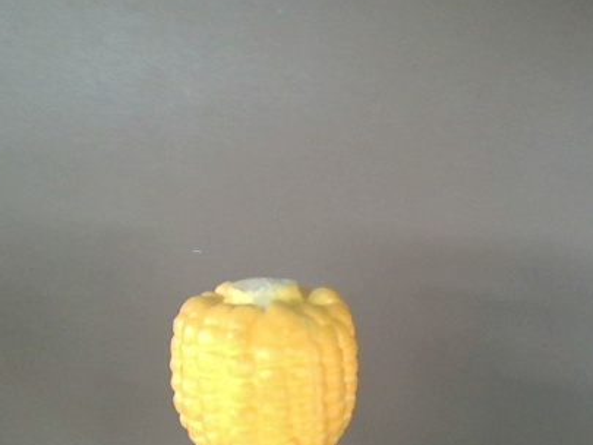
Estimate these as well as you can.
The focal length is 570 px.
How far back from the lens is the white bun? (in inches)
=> This image doesn't seem to have a white bun in it.
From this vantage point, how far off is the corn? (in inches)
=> 4.6in.
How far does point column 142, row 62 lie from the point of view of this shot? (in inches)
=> 13.4in.
